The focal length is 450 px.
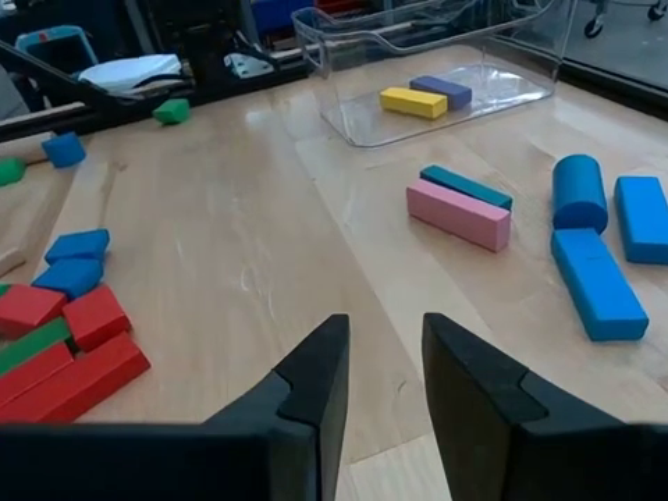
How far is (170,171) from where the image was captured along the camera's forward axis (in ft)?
1.539

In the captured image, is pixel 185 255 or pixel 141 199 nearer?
pixel 185 255

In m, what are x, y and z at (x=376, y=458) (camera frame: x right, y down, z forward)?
(0.018, 0.089, 0.193)

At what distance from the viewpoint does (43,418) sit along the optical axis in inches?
8.85

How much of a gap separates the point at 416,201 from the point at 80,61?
2354 mm

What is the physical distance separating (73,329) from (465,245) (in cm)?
24.6

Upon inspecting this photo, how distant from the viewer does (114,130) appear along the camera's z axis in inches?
23.85

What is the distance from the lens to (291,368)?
0.246ft

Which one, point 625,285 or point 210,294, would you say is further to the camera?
point 210,294

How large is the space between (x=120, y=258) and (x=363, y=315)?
0.684 feet

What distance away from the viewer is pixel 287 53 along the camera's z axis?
687mm

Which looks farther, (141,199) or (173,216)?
(141,199)

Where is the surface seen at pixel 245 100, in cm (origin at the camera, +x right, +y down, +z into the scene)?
(-12.0, -20.3, 61.5)

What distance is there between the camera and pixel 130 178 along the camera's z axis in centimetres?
47.0

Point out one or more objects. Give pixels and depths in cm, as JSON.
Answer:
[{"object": "blue cylinder", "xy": [578, 188], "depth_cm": 27.5}, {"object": "teal bar", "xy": [465, 187], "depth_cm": 30.6}, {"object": "pink bar", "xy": [459, 217], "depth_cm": 29.2}]

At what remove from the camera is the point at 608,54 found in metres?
2.938

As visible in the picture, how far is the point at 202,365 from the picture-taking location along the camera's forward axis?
252 millimetres

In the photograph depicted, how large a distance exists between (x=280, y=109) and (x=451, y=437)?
529 millimetres
